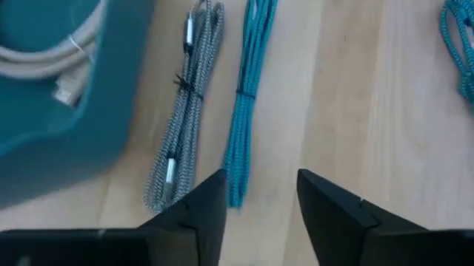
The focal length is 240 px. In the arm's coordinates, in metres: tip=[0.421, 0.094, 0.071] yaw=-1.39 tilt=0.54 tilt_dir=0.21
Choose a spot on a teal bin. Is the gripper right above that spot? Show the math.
Teal bin: pixel (63, 141)
Where the gripper would land: (254, 178)
Error right in the picture ≈ -0.092 m
Error up in the picture ≈ 0.016 m
Picture right, in the arm's axes = (cos(yaw), sin(yaw)) = (cos(-1.39), sin(-1.39)) = (0.180, -0.984)
Picture up, in the arm's axes = (-sin(yaw), cos(yaw)) = (0.984, 0.180)
Move = error right · picture right + error up · picture up = -0.092 · (0.180, -0.984) + 0.016 · (0.984, 0.180) = (-0.001, 0.093) m
New position = tip + move = (0.421, 0.094) + (-0.001, 0.093) = (0.420, 0.187) m
Distance to move = √((-0.001)² + 0.093²) = 0.093 m
Lined up (within 0.02 m)? 0.093 ≥ 0.02, so no
